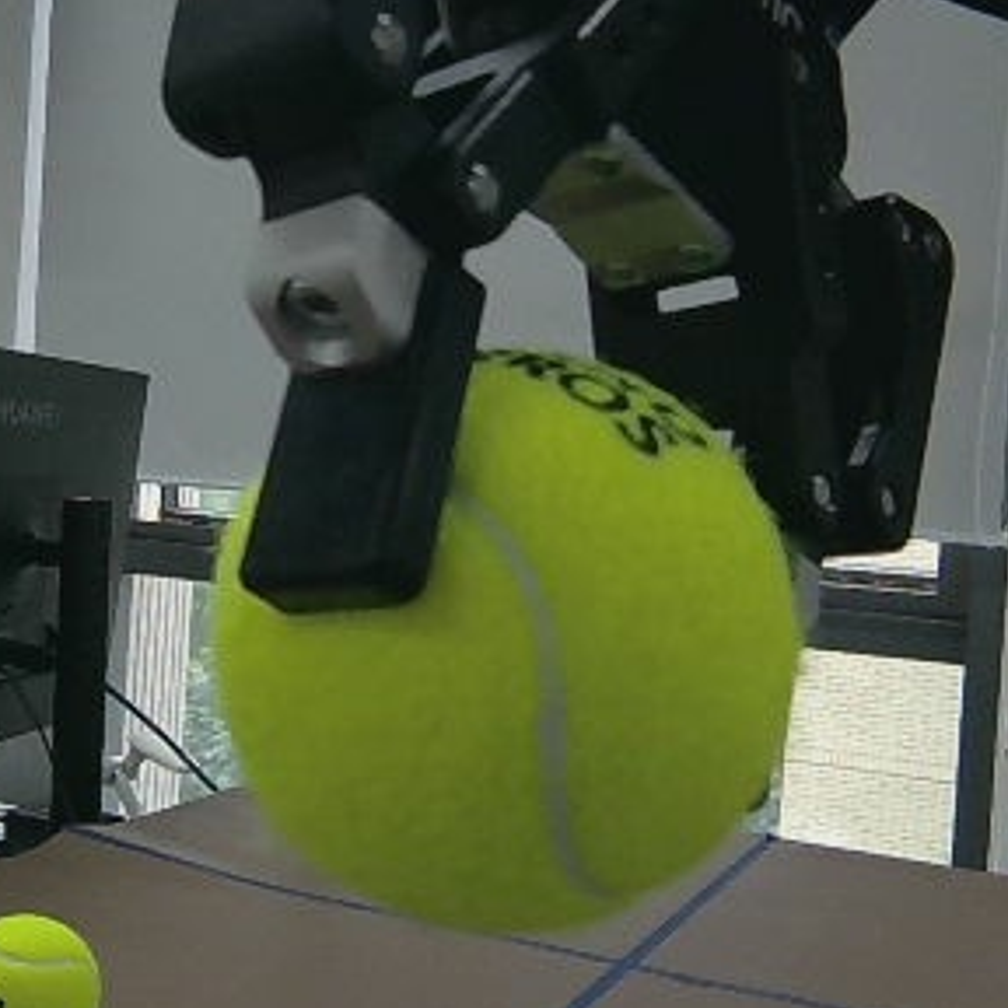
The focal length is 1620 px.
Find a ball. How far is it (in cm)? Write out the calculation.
Location: (516, 747)
Opposite edges: (264, 806), (761, 504)
Apparent size = √((761 - 264)² + (806 - 504)²) = 582 px
True size ≈ 6.4 cm
Depth = focal length × true size / apparent size = 1620 × 6.4 / 582 = 17.8 cm
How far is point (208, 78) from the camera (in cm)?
16.9
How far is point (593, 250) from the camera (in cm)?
23.3
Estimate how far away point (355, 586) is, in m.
0.162
